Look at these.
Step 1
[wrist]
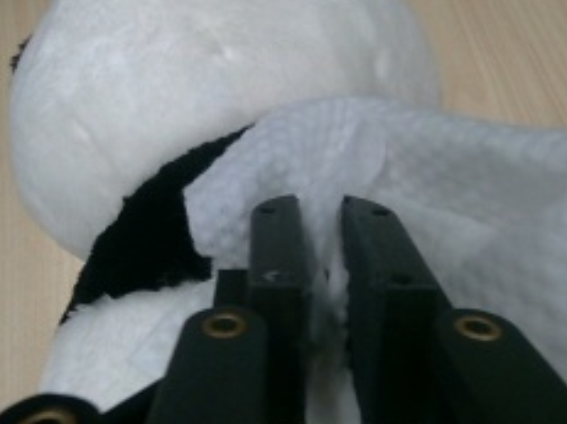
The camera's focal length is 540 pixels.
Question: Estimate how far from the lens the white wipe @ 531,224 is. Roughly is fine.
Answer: about 108 mm

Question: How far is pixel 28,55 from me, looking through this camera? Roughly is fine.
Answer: about 150 mm

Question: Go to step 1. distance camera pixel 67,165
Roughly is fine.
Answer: about 135 mm

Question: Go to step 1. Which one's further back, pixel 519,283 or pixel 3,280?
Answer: pixel 3,280

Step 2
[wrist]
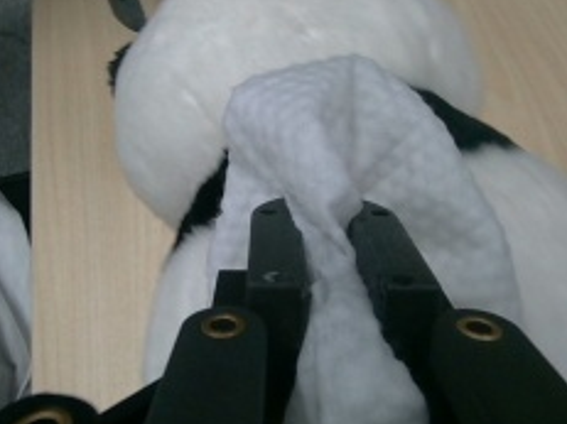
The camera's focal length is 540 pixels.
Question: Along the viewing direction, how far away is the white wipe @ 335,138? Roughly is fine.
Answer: about 122 mm

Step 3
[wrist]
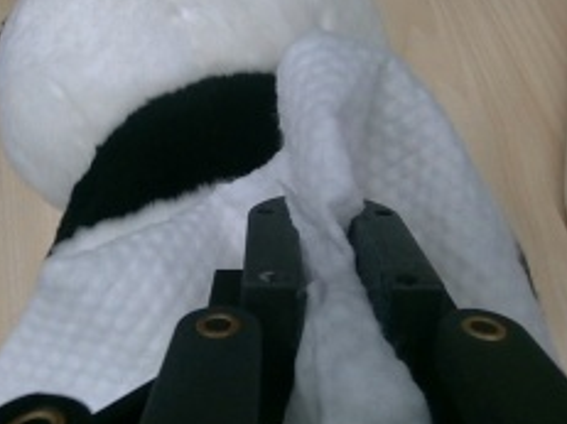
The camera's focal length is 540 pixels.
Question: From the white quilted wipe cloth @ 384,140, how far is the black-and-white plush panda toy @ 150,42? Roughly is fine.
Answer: about 69 mm

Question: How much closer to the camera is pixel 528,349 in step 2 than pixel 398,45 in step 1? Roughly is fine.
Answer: 84 mm

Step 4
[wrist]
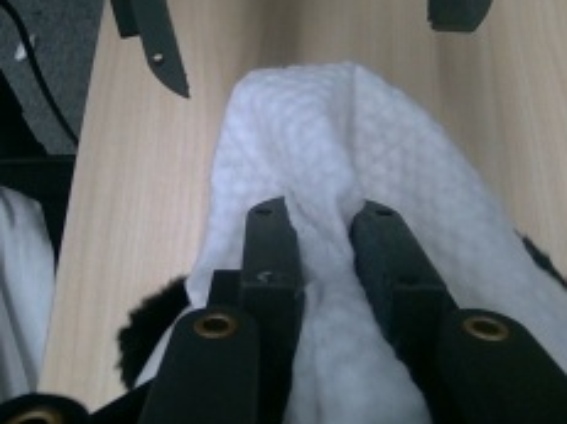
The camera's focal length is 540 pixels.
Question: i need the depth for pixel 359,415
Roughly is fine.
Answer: about 70 mm

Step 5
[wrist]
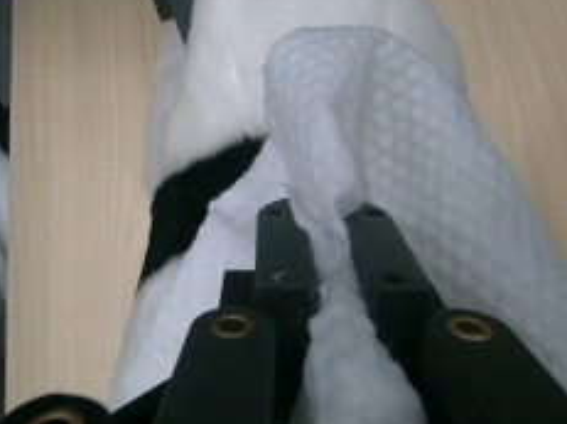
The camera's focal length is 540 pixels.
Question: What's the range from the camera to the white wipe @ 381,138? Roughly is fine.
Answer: about 128 mm

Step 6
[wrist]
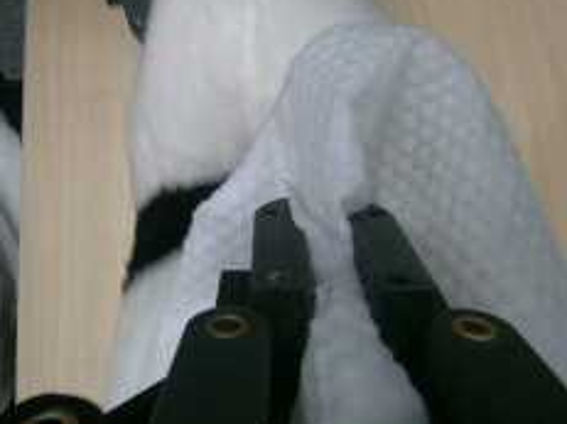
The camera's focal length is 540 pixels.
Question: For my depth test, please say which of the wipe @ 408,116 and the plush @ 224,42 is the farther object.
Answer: the plush

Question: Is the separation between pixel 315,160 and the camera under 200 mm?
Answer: yes

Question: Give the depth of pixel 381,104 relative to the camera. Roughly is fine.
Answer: about 133 mm

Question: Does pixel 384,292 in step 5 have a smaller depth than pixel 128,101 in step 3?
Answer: yes

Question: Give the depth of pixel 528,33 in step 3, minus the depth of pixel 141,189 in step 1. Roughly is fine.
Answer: 166 mm

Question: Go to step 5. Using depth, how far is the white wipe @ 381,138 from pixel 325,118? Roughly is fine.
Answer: about 19 mm

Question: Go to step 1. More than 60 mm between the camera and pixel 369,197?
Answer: yes

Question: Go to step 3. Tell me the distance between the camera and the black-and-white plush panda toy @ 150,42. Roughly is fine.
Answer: about 145 mm

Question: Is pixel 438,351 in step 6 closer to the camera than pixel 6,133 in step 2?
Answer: yes

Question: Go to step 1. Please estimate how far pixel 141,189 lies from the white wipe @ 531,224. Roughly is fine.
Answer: about 78 mm

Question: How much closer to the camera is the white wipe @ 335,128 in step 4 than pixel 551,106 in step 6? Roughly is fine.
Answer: 164 mm

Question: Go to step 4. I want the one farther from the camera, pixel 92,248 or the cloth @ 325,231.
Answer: pixel 92,248

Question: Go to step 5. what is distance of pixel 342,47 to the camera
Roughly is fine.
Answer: about 135 mm

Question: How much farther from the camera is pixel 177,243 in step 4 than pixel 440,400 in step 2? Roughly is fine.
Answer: 163 mm

